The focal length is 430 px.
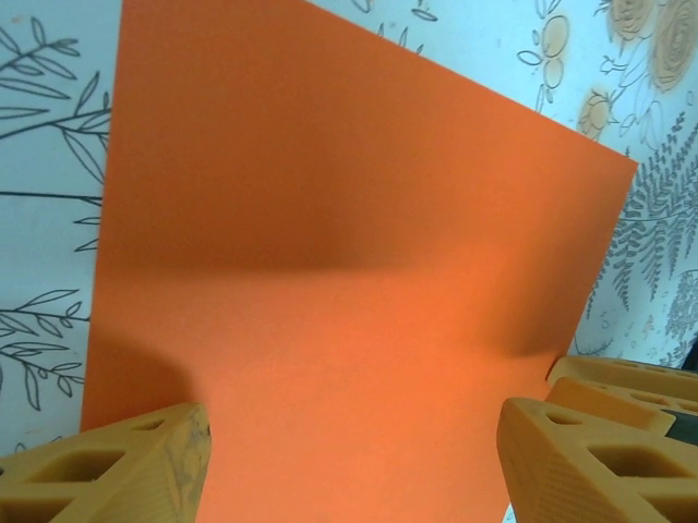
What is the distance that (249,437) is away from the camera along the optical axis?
11.0 cm

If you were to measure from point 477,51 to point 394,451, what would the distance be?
127 millimetres

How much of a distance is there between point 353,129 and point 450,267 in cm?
5.6

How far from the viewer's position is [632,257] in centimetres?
20.7

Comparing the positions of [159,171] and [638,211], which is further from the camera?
[638,211]

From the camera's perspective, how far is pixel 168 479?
0.075 meters

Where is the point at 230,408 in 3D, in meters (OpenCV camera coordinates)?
(-0.027, 0.035, 0.103)

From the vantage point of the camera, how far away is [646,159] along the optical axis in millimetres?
183

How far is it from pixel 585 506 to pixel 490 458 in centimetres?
14.3

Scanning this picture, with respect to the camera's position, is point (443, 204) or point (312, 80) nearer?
point (312, 80)

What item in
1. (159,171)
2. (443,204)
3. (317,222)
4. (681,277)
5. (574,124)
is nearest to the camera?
(159,171)

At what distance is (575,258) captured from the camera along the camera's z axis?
0.573 ft

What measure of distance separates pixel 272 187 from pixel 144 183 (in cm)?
2.5

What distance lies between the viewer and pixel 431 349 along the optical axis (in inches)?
5.50

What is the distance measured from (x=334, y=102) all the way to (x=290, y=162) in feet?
0.054

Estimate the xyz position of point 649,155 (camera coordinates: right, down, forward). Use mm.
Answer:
(131, -46, 183)

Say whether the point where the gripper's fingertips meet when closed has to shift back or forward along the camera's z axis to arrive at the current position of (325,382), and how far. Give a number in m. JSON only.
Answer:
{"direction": "forward", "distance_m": 0.025}

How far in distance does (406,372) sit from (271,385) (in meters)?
0.048

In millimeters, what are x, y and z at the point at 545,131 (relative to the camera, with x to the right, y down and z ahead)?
(65, -42, 137)

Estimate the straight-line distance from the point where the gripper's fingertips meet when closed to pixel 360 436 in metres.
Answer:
0.046

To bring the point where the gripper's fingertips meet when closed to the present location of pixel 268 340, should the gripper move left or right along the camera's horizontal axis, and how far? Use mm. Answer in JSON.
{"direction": "left", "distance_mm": 20}

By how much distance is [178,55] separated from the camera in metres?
0.074

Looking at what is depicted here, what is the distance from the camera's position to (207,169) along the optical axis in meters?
0.083

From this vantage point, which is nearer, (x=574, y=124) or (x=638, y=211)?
(x=574, y=124)

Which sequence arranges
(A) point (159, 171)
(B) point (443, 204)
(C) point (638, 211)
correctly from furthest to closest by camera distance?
(C) point (638, 211)
(B) point (443, 204)
(A) point (159, 171)

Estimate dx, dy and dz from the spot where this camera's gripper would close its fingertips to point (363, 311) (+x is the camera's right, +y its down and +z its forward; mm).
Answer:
(3, -21, 24)

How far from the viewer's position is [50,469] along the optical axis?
0.067 meters
